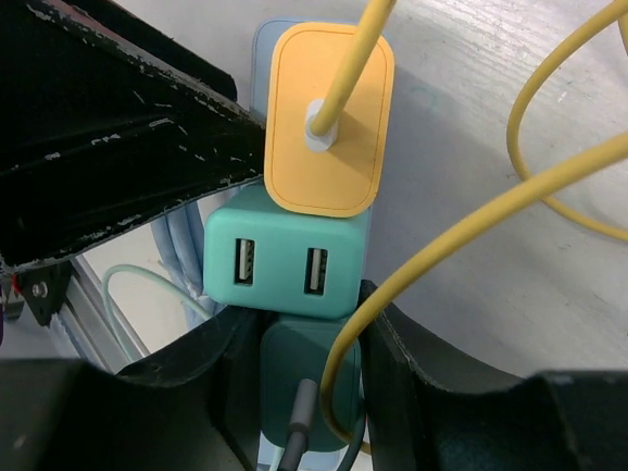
which is nearer, the spot at pixel <581, 309> or the spot at pixel <448, 79>
(A) the spot at pixel <448, 79> (B) the spot at pixel <581, 309>
B
Camera-to-spot at pixel <589, 443> range?
(A) 2.5 inches (B) 0.6 inches (C) 5.3 inches (D) 1.2 inches
D
The spot at pixel <290, 261> vs the spot at pixel <563, 70>, which is nearer the lens?
(A) the spot at pixel <290, 261> (B) the spot at pixel <563, 70>
A
Is the camera more than 4 inches away from the spot at pixel <604, 214>?
(A) Yes (B) No
A
How much distance lies between the spot at pixel <604, 214> and the spot at pixel <563, 70>, point to point?
(A) 1.9 inches (B) 1.3 inches
A
If you stretched a string from the spot at pixel <448, 79> straight to the spot at pixel <292, 318>, how long would it be?
(A) 8.1 inches (B) 4.3 inches
B
